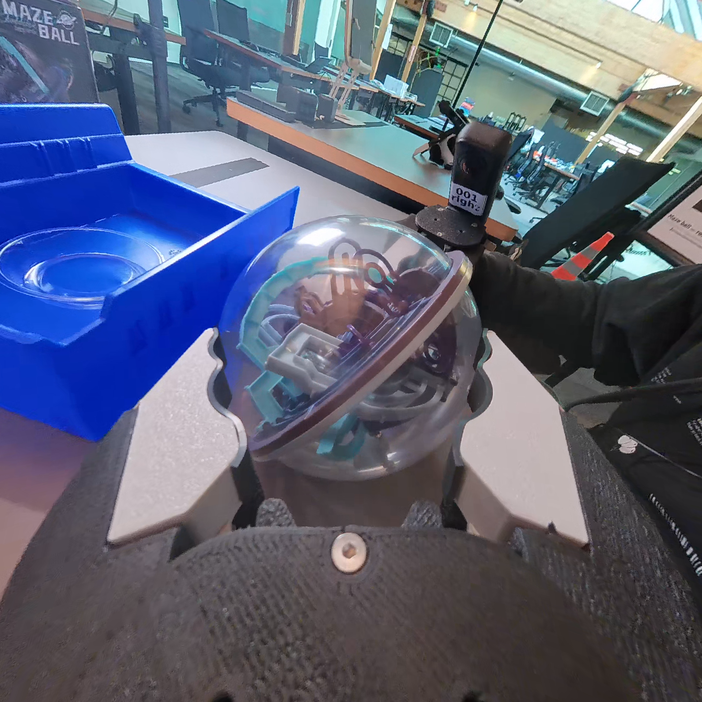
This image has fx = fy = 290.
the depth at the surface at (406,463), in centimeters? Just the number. 13.9
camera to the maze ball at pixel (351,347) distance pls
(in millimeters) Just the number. 123
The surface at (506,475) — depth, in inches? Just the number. 2.6
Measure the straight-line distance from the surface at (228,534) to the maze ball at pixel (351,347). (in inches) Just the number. 3.2
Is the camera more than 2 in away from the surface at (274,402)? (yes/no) yes
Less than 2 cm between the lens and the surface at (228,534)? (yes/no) no
